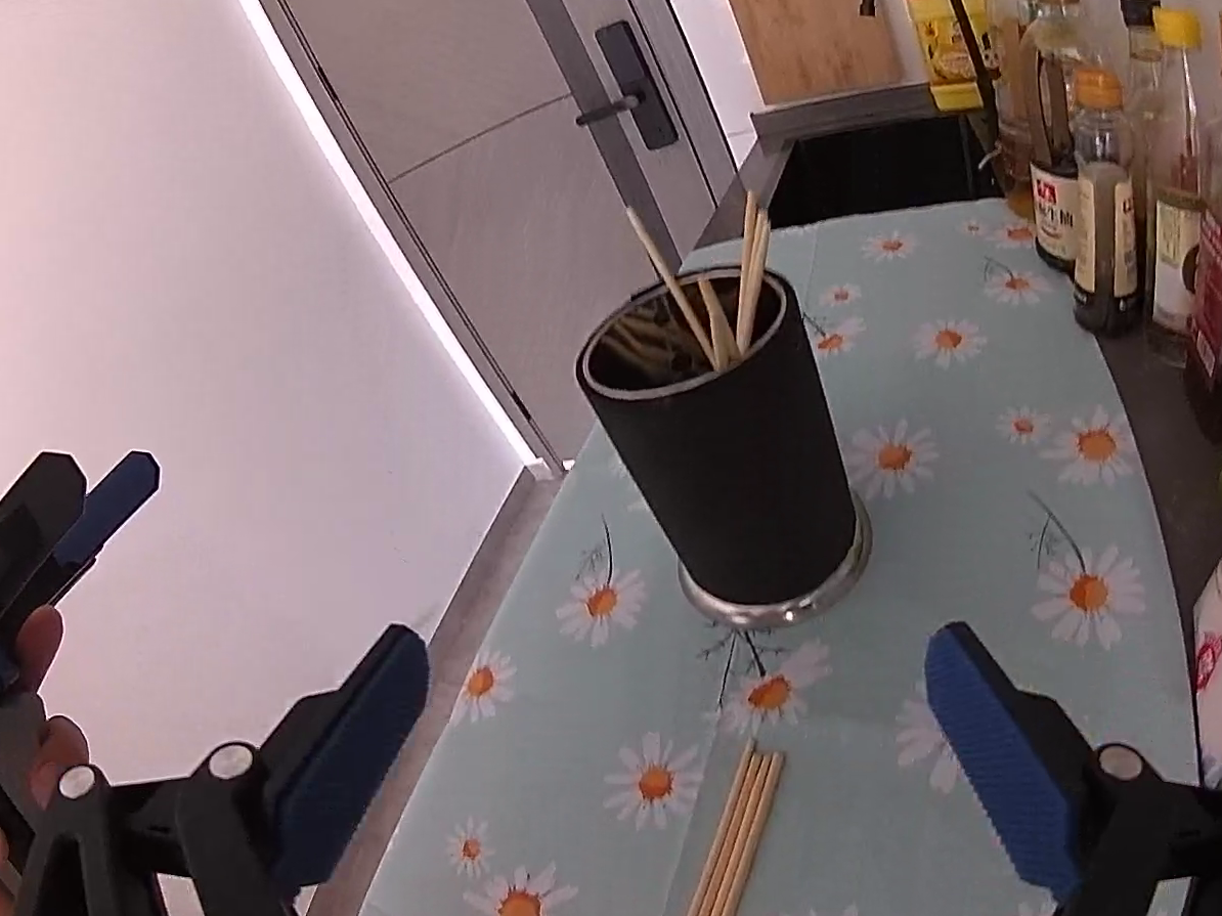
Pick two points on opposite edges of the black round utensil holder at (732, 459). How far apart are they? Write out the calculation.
Actual span ≈ 9.8 cm
Opposite edges: (634, 481), (831, 420)
Apparent span = √((831 - 634)² + (481 - 420)²) = 206 px
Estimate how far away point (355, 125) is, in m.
1.258
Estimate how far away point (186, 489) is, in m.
1.034
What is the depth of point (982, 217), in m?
0.570
